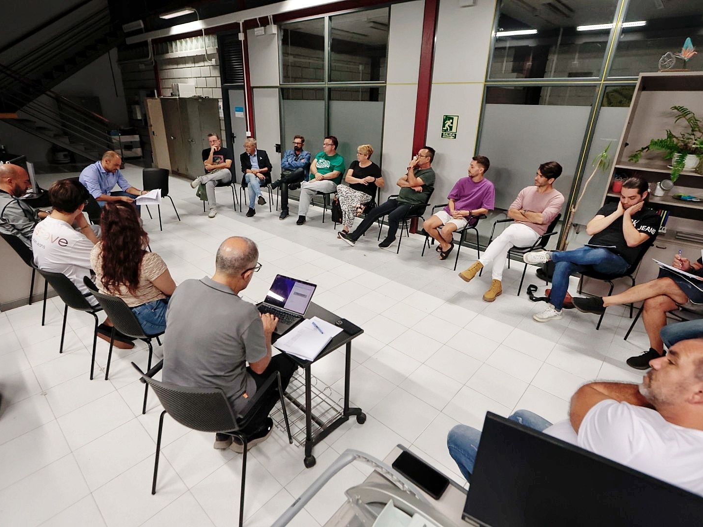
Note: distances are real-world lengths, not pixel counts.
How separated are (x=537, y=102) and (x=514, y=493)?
13.9 feet

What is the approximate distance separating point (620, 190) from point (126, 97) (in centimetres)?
1168

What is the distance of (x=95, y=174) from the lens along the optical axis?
4.44m

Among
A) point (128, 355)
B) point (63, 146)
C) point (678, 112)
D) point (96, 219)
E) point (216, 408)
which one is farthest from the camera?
point (63, 146)

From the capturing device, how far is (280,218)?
6.01 m

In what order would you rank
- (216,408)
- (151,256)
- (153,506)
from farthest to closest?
1. (151,256)
2. (153,506)
3. (216,408)

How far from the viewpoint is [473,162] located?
4236 mm

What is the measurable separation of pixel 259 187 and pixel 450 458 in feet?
16.9

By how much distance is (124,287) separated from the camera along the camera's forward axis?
223cm

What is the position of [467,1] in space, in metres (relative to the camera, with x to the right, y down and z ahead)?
(1.25, -2.82, 4.05)

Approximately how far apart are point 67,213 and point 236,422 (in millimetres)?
2045

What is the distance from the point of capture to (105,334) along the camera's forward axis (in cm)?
252

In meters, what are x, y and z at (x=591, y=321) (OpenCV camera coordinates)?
(2.17, 0.52, 3.43)

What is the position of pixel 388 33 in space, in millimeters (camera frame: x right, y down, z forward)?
(476, -2989, 4871)

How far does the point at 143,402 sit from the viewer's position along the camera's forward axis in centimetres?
233

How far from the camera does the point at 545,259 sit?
3429 mm

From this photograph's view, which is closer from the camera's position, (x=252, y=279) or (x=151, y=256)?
(x=151, y=256)

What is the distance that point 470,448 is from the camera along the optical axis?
147cm

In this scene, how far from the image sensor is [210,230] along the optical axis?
17.6 ft

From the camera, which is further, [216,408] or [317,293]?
[317,293]

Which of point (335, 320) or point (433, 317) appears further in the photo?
point (433, 317)

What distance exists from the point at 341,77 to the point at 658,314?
492 cm

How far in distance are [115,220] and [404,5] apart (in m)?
4.34
